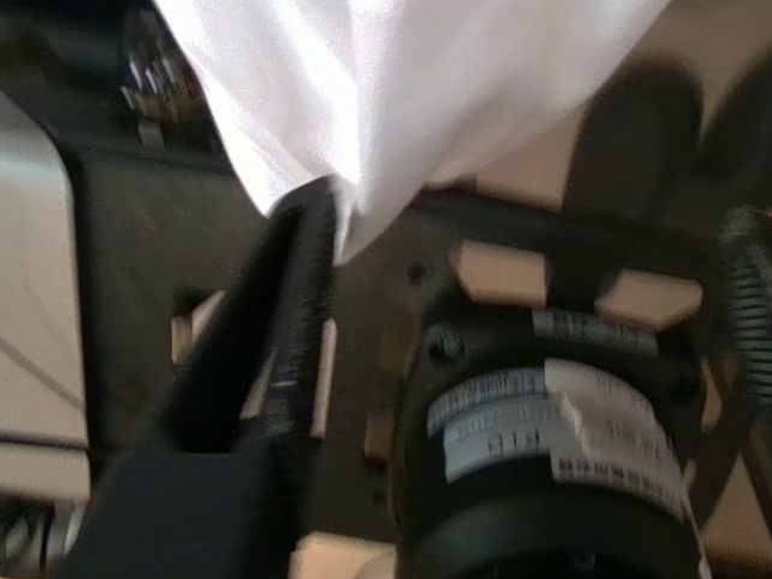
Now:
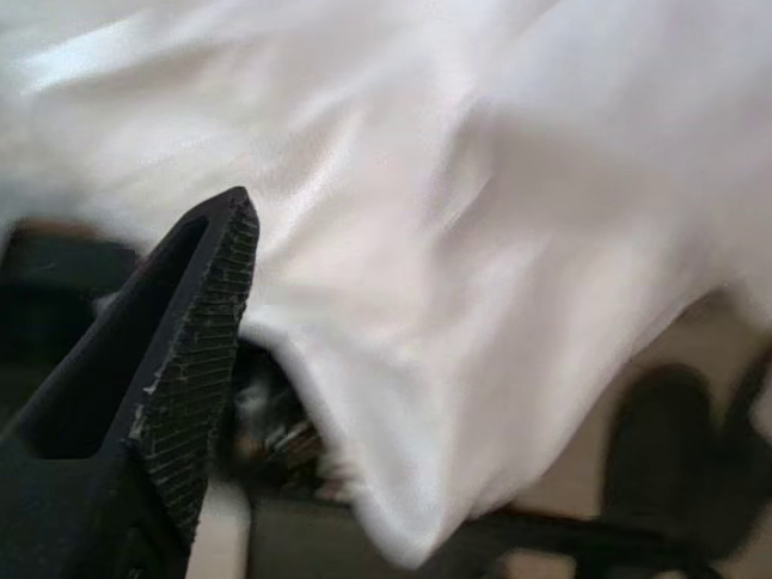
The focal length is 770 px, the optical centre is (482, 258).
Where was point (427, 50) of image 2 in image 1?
out of view
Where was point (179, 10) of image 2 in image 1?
out of view
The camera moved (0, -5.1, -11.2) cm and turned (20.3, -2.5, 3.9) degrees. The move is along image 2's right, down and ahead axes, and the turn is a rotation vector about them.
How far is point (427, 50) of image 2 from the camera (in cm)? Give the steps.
Same point in image 1: out of view, so can't triangulate
Depth by eye ≈ 24.7 cm
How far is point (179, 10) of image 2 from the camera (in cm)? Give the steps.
Same point in image 1: out of view, so can't triangulate
Depth by eye ≈ 26.0 cm
